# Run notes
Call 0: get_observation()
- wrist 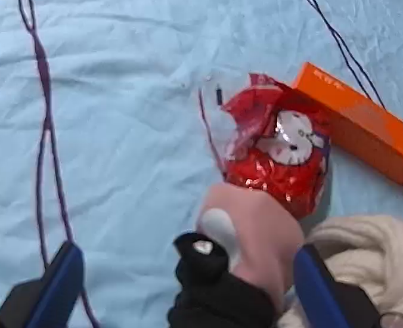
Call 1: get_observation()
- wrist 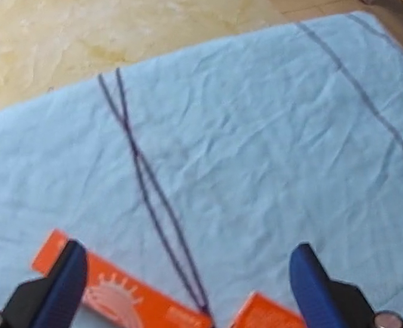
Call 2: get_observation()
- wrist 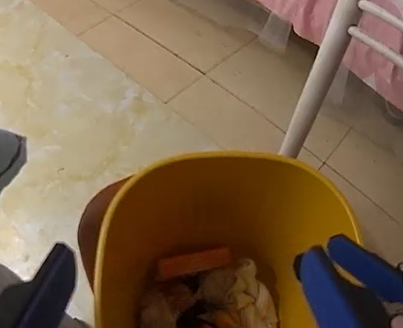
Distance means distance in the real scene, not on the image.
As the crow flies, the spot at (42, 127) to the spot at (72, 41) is 16.3 inches.
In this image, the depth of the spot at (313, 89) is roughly 18.5 inches.
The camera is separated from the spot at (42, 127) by 43.2 inches.
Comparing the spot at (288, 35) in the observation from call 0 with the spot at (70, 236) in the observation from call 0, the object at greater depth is the spot at (288, 35) in the observation from call 0.
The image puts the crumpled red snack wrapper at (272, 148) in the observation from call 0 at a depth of 6.3 inches.
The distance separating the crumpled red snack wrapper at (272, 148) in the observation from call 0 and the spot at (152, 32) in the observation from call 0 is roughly 4.2 inches.
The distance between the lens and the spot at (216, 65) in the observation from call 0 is 8.2 inches.
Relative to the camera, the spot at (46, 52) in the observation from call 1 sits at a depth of 51.6 inches.
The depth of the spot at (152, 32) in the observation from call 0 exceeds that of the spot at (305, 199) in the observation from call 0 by 2.1 inches.
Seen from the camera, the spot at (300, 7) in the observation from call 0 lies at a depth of 9.9 inches.
